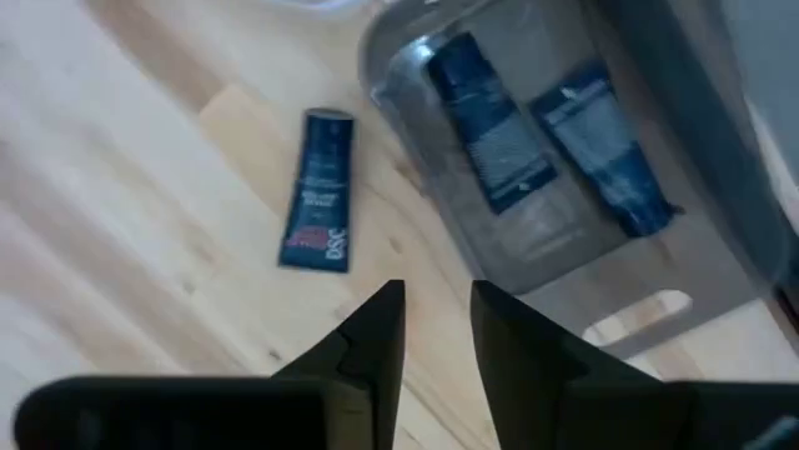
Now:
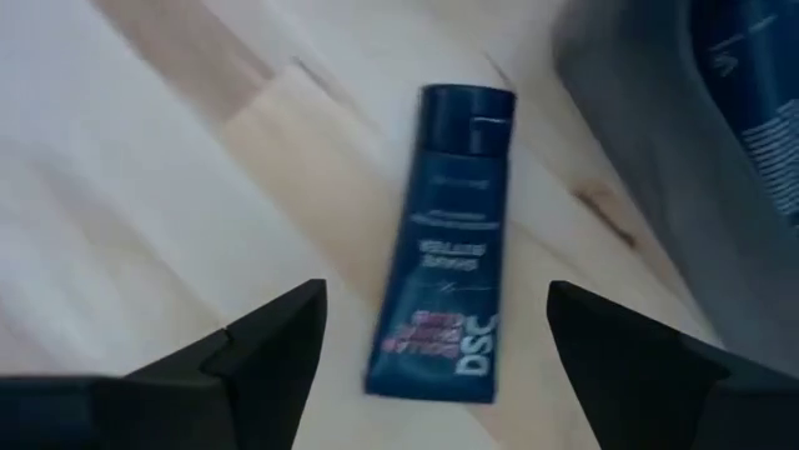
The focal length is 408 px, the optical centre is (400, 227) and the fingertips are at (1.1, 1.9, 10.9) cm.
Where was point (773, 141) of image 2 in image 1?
[481, 151]
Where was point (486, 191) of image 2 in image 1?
[337, 170]
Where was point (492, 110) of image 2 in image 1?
[340, 132]
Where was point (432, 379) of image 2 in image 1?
[314, 260]
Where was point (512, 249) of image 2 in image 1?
[355, 191]
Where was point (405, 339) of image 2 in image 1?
[299, 240]
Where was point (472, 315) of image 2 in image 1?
[331, 229]
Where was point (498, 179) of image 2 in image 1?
[341, 161]
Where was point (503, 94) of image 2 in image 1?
[347, 122]
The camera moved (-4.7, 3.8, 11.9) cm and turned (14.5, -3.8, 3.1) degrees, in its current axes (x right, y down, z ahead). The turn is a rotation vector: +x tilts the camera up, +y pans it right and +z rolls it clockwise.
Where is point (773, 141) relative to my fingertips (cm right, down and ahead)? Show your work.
Same point in image 1: (481, 151)
Lens distortion: small
Corrected for the turn = (481, 151) rotated by (-14.5, 3.8, -3.1) degrees = (507, 250)
Shift in x = 507 − 773 = -266 px
Pixels from centre = 507 − 400 = 107 px
Depth = (focal length × move right − pixels from centre × move ahead) ÷ shift = (408 × (-4.7) − 107 × 11.9) ÷ (-266) = (-1917.6 − 1273.3) ÷ (-266) = -3190.9 ÷ (-266) = 12.0 cm
Right of the camera = (x − centre x) × depth ÷ focal length = (773 − 400) × 12.0 ÷ 408 = 11.0 cm
Down from the camera = (y − centre y) × depth ÷ focal length = (141 − 227) × 12.0 ÷ 408 = -2.5 cm
Offset = (right, down, depth) − fingertips = (11.0, -2.5, 12.0) − (1.1, 1.9, 10.9) = (9.9, -4.4, 1.1) cm
Between the fingers? no
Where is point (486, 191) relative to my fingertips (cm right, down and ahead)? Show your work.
Same point in image 1: (337, 170)
Lens distortion: small
Corrected for the turn = (337, 170) rotated by (-14.5, 3.8, -3.1) degrees = (365, 277)
Shift in x = 365 − 486 = -121 px
Pixels from centre = 365 − 400 = -35 px
Depth = (focal length × move right − pixels from centre × move ahead) ÷ shift = (408 × (-4.7) − (-35) × 11.9) ÷ (-121) = (-1917.6 − (-416.5)) ÷ (-121) = -1501.1 ÷ (-121) = 12.4 cm
Right of the camera = (x − centre x) × depth ÷ focal length = (486 − 400) × 12.4 ÷ 408 = 2.6 cm
Down from the camera = (y − centre y) × depth ÷ focal length = (191 − 227) × 12.4 ÷ 408 = -1.1 cm
Offset = (right, down, depth) − fingertips = (2.6, -1.1, 12.4) − (1.1, 1.9, 10.9) = (1.5, -3.0, 1.5) cm
Between the fingers? no
